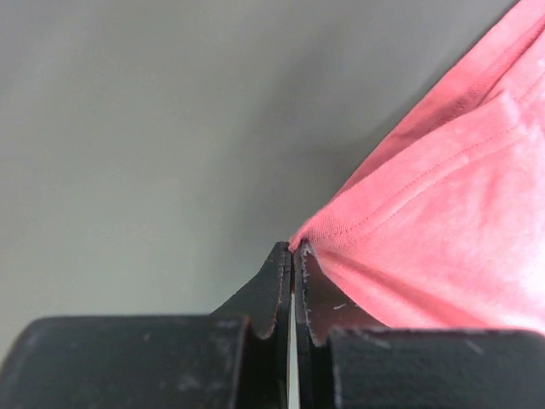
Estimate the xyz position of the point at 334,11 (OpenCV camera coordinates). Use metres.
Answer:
(0.029, -0.090, 0.173)

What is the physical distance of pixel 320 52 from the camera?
0.175 meters

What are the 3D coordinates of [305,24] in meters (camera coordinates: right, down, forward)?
(0.016, -0.083, 0.174)

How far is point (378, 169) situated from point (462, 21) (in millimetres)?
82

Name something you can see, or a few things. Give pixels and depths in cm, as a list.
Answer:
- shirt [460,212]: 17.3 cm

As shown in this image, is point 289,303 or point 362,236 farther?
point 362,236

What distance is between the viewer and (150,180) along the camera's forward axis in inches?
7.20

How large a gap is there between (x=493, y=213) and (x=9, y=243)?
0.233 meters

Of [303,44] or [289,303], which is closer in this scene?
[289,303]

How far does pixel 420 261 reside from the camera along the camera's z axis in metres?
0.174

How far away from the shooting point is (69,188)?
0.184 metres

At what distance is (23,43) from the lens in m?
0.177

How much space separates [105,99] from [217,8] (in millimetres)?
67

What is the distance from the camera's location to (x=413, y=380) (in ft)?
0.099

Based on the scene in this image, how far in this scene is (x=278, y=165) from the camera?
18.1 centimetres

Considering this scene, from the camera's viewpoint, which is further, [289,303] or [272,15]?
[272,15]

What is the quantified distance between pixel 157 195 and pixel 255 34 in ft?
0.291

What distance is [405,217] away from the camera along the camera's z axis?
0.567ft
